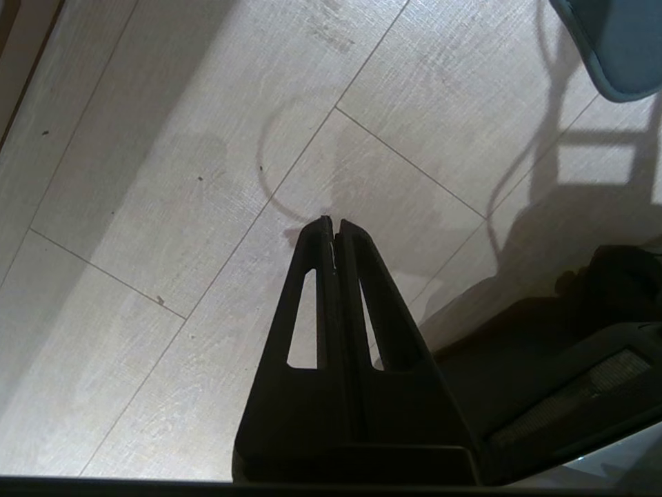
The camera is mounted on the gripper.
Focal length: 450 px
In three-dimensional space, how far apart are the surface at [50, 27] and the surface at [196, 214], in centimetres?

roughly 21.0 centimetres

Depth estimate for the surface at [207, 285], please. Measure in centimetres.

roughly 49.3 centimetres

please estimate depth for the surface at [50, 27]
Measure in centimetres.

roughly 37.9 centimetres

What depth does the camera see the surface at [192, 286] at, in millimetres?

roughly 491 millimetres

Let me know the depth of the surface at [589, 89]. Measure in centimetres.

roughly 43.9 centimetres

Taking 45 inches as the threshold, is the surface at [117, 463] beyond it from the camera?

no

